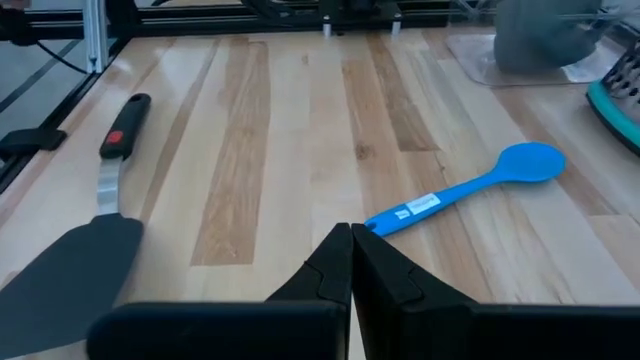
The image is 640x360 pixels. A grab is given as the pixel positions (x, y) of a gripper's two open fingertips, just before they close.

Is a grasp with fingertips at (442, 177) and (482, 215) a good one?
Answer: Yes

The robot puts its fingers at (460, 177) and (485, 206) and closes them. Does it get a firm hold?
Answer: Yes

